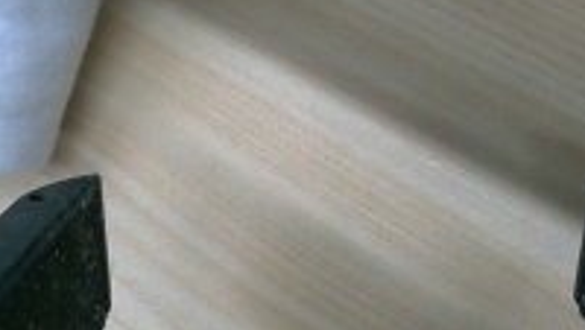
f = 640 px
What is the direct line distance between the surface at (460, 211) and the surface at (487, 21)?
about 41mm
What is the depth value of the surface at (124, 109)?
about 144mm
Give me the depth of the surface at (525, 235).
about 126mm
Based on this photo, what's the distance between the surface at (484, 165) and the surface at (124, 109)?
about 80mm
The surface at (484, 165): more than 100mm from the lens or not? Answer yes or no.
yes
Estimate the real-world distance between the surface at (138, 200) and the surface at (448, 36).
about 76mm
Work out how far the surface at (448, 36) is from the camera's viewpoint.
about 136mm
